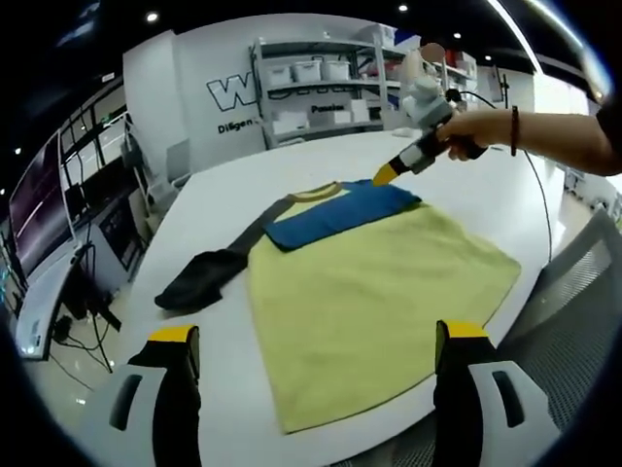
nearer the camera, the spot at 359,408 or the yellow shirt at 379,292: The spot at 359,408.
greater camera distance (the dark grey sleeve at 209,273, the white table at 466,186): The white table.
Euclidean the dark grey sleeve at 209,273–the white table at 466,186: 24.2 inches.
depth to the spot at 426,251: 10.6 inches.
